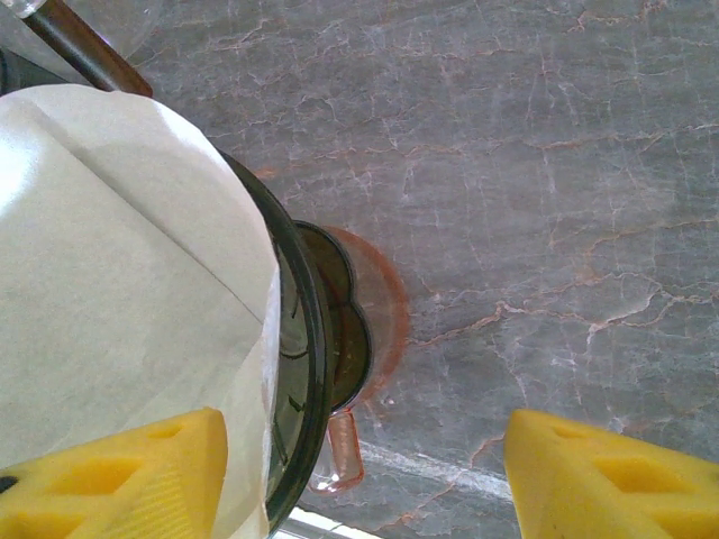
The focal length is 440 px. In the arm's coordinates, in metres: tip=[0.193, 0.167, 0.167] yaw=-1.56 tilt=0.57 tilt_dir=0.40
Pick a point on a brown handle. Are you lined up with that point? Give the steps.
Brown handle: at (56, 23)
Where the gripper would land: (430, 347)
Offset right in the picture: about -0.168 m
Offset up in the picture: about 0.159 m
Picture right, in the arm's axes = (cos(yaw), sin(yaw)) = (cos(-1.56), sin(-1.56)) = (0.011, -1.000)
Picture up, in the arm's axes = (-sin(yaw), cos(yaw)) = (1.000, 0.011)
Move = offset right * picture right + offset up * picture up = -0.168 * (0.011, -1.000) + 0.159 * (1.000, 0.011) = (0.157, 0.170) m
Goal = tip + move = (0.193, 0.167) + (0.157, 0.170) = (0.350, 0.337) m
Distance to move = sqrt(0.157^2 + 0.170^2) = 0.231 m
Lined up (within 0.02 m)? 0.231 >= 0.02, so no
